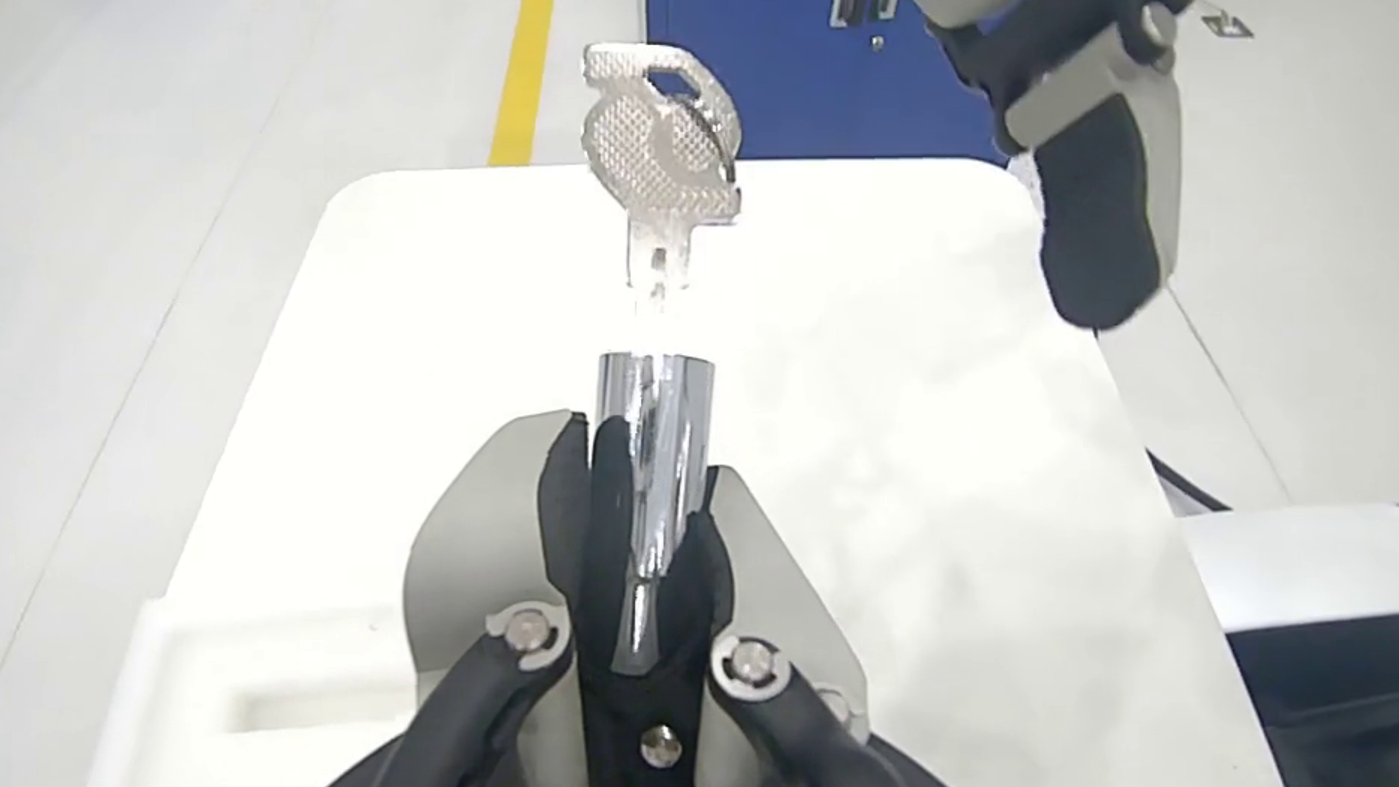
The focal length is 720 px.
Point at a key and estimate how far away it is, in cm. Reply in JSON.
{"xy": [661, 150], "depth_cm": 11.7}
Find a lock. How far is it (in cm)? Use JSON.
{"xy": [656, 427], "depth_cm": 10.8}
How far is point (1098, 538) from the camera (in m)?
0.412
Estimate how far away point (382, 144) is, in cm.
172.6
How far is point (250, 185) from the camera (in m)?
1.654
